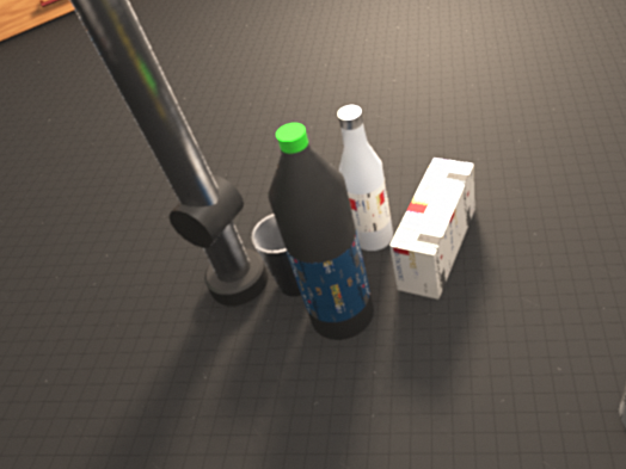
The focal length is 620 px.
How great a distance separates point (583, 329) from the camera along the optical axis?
0.755 meters

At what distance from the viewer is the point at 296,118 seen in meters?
1.213

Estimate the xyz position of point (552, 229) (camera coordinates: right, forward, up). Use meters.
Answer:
(0.353, 0.880, 0.007)

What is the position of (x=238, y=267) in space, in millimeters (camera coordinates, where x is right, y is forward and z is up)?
(-103, 880, -46)

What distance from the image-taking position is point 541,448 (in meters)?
0.667

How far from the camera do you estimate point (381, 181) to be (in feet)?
2.790

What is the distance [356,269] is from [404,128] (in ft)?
1.486

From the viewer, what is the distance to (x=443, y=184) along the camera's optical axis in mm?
859

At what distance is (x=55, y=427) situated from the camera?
0.829 metres

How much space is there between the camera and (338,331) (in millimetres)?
812

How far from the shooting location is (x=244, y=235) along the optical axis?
100.8 centimetres

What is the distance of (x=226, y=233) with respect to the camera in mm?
836

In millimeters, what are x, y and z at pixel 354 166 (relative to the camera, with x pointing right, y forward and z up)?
(55, 822, 91)

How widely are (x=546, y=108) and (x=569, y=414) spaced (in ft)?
1.985
